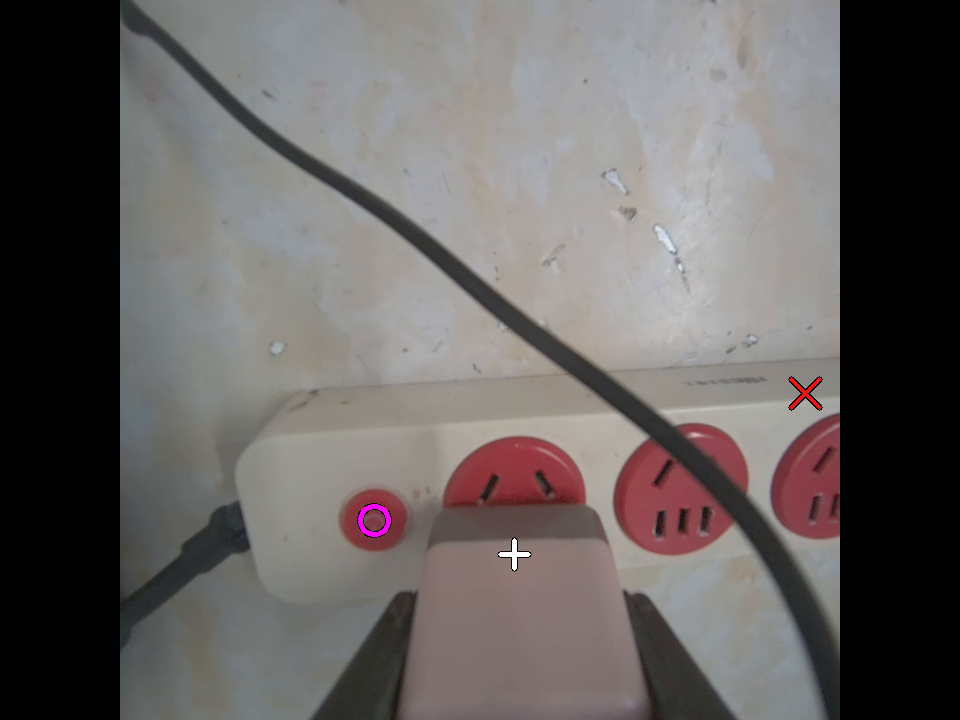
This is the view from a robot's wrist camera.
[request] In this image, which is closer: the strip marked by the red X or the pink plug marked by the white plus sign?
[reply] The pink plug
